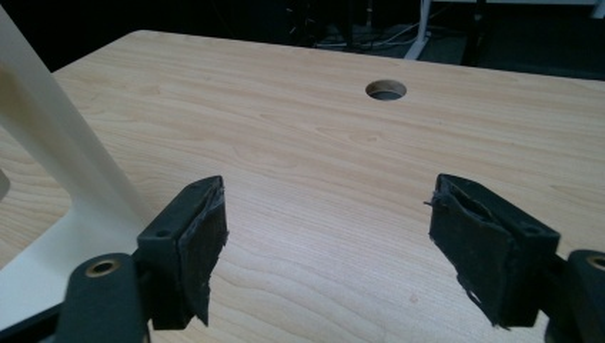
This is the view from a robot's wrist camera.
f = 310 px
more distant of point <334, 137> / point <572, 56> ... Point <572, 56>
point <567, 209> depth from viewpoint ... 24.1 cm
point <47, 152> z-depth ... 20.1 cm
larger camera distance point <347, 139> or point <293, 297> ... Point <347, 139>
viewer distance to point <181, 242> ... 6.8 cm
